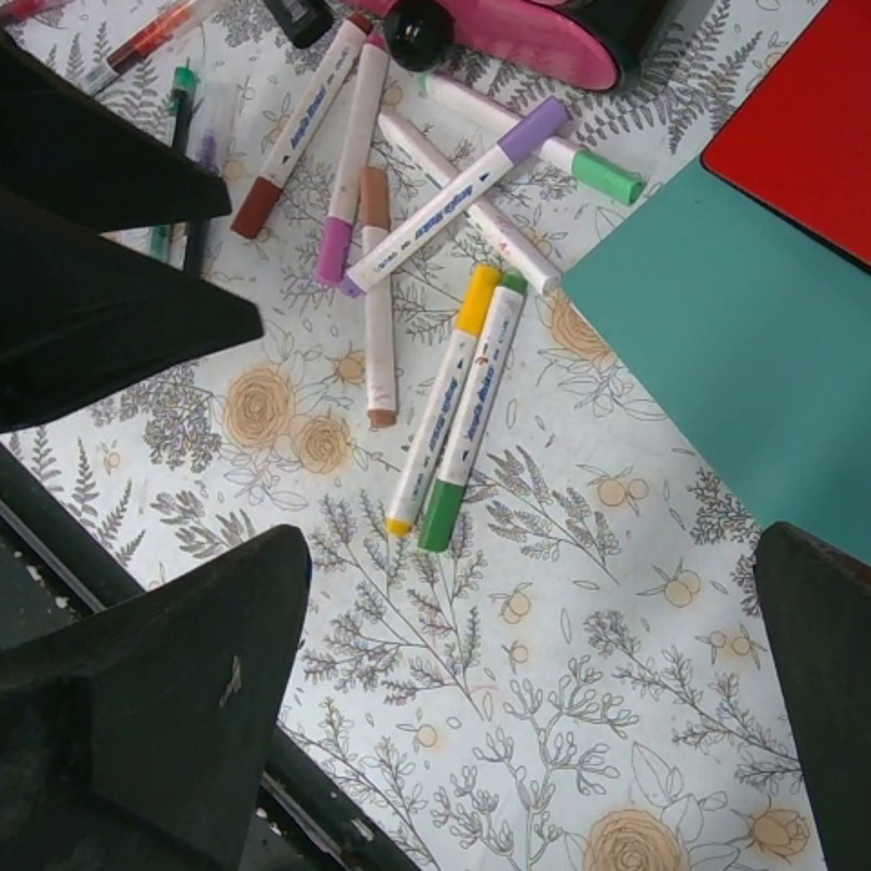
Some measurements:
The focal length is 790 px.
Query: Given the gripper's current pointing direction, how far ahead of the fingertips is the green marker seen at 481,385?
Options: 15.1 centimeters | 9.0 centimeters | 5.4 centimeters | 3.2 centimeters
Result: 15.1 centimeters
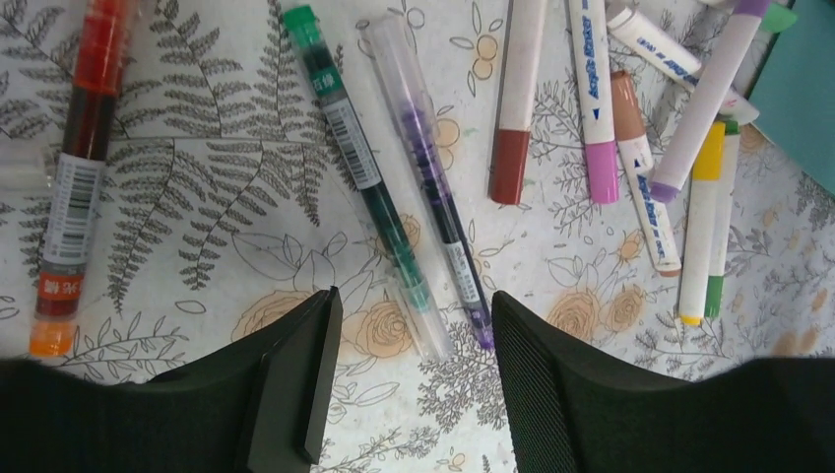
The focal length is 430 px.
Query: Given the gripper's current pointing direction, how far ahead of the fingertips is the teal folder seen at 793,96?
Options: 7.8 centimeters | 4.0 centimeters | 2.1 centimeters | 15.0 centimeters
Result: 15.0 centimeters
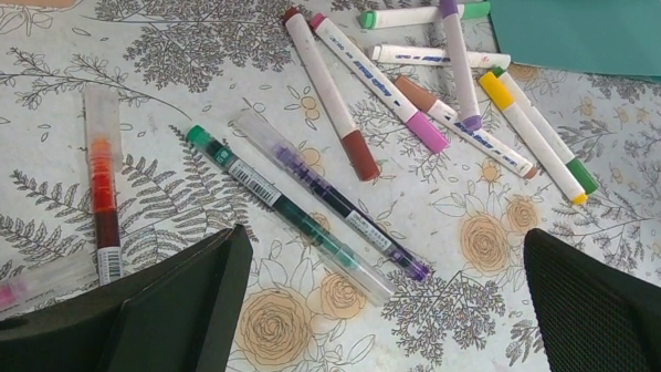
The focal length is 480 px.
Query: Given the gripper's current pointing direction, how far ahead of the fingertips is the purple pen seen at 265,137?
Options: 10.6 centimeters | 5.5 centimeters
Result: 10.6 centimeters
